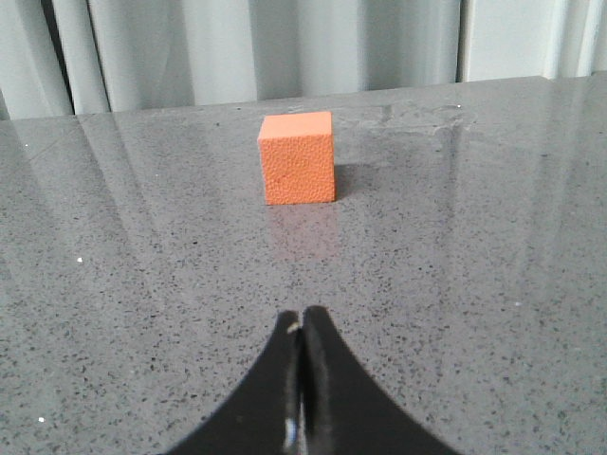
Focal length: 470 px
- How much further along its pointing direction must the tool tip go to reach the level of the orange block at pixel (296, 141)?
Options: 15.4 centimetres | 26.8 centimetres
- 26.8 centimetres
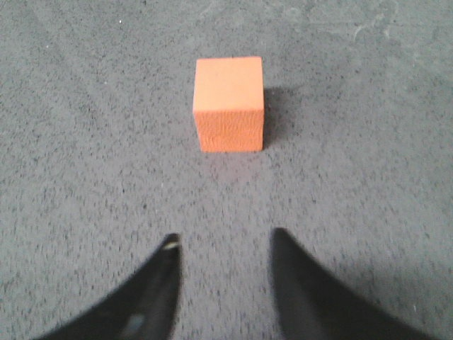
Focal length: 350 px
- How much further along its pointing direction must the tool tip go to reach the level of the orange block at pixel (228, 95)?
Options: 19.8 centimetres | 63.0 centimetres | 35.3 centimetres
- 19.8 centimetres
